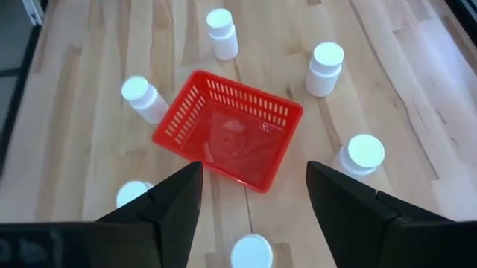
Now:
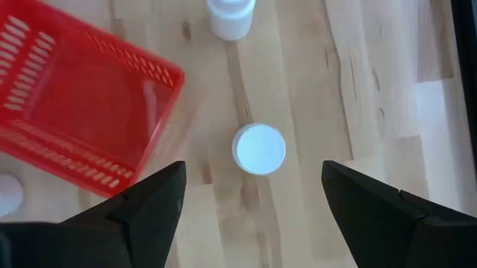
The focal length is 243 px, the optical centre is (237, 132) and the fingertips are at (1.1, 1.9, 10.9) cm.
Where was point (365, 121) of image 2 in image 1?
[441, 148]
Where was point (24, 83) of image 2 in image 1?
[186, 126]
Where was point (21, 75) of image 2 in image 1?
[187, 121]
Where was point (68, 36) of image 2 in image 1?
[214, 97]
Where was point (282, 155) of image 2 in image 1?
[381, 158]
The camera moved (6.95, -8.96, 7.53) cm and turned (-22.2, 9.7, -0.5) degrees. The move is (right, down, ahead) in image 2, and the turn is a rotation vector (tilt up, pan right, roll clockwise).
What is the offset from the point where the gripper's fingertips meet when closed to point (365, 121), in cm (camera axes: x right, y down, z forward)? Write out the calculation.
Match in image 1: (441, 148)
Lens distortion: small
Without the rotation = (441, 148) rotated by (22.2, -9.7, 0.5) degrees = (387, 56)
Shift in y = 56 − 121 = -65 px
Pixels from centre = 56 − 132 = -76 px
Depth = (focal length × move down − pixels from centre × move ahead) ÷ shift = (243 × (-8.96) − (-76) × 7.53) ÷ (-65) = (-2177.28 − (-572.28)) ÷ (-65) = -1605 ÷ (-65) = 24.7 cm
Right of the camera = (x − centre x) × depth ÷ focal length = (365 − 237) × 24.7 ÷ 243 = 13.0 cm
Down from the camera = (y − centre y) × depth ÷ focal length = (121 − 132) × 24.7 ÷ 243 = -1.1 cm
Offset = (right, down, depth) − fingertips = (13.0, -1.1, 24.7) − (1.1, 1.9, 10.9) = (11.9, -3.0, 13.8) cm
Between the fingers? no
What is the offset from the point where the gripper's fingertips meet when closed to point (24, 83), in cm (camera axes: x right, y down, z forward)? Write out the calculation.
Match in image 1: (186, 126)
Lens distortion: small
Without the rotation = (186, 126) rotated by (22.2, -9.7, 0.5) degrees = (134, 22)
Shift in x = 134 − 24 = 110 px
Pixels from centre = 134 − 237 = -103 px
Depth = (focal length × move right − pixels from centre × move ahead) ÷ shift = (243 × 6.95 − (-103) × 7.53) ÷ 110 = (1688.85 − (-775.59)) ÷ 110 = 2464.44 ÷ 110 = 22.4 cm
Right of the camera ≈ -19.9 cm
Down from the camera ≈ -4.5 cm
Offset = (right, down, depth) − fingertips = (-19.9, -4.5, 22.4) − (1.1, 1.9, 10.9) = (-21.0, -6.4, 11.5) cm
Between the fingers? no
